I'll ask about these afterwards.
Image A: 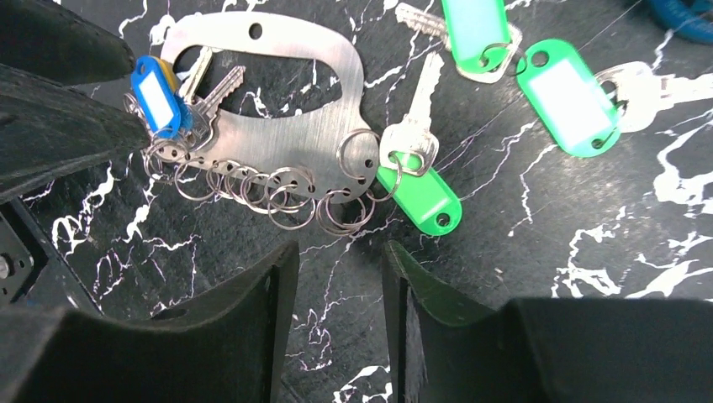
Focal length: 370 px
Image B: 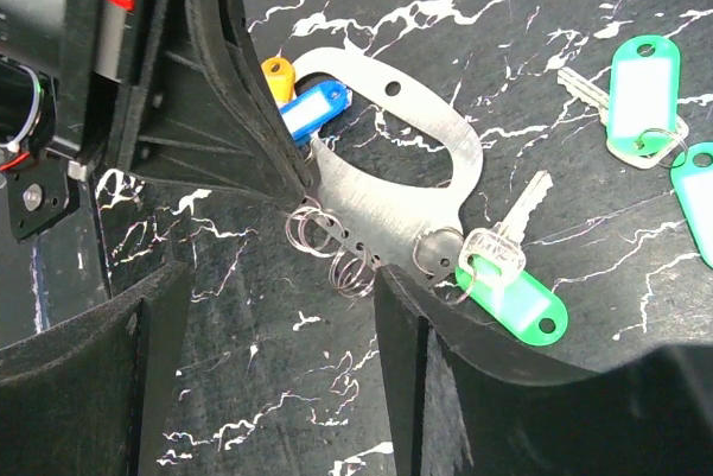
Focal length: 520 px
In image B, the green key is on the right.
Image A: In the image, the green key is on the right.
